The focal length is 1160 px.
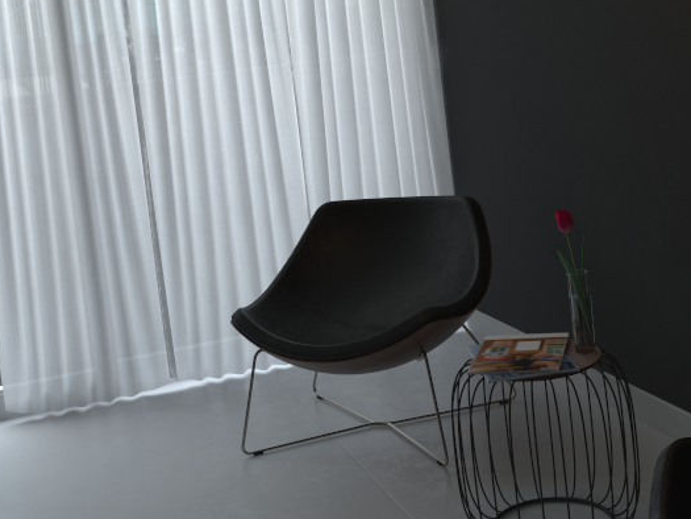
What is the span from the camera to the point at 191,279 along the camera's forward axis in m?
4.50

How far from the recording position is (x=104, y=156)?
436 cm

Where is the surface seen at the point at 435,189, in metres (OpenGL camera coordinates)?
(0.37, 0.29, -4.78)

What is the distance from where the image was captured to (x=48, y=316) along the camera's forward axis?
4.37 m

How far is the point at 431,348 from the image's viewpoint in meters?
3.56

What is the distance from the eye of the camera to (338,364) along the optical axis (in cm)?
347

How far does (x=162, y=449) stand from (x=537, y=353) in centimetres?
152

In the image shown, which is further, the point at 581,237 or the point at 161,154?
the point at 161,154

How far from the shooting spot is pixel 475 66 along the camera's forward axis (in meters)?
4.36

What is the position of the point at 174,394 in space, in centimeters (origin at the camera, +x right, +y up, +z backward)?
(-64, -50, -450)

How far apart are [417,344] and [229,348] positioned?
52.7 inches

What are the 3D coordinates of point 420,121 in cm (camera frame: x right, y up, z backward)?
(30, 55, -466)

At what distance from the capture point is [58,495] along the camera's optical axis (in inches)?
143

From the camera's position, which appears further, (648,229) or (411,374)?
(411,374)

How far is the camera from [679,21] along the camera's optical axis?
9.95 feet

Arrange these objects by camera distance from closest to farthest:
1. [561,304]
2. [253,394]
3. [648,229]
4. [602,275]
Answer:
[648,229]
[602,275]
[561,304]
[253,394]

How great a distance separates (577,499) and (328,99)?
2.03m

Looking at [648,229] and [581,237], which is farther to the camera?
[581,237]

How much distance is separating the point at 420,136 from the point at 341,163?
34 cm

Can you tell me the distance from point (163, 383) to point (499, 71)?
1.74 m

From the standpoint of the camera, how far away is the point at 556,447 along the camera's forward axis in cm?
352

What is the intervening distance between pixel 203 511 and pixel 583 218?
1.48 metres

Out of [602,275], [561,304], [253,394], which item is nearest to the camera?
[602,275]
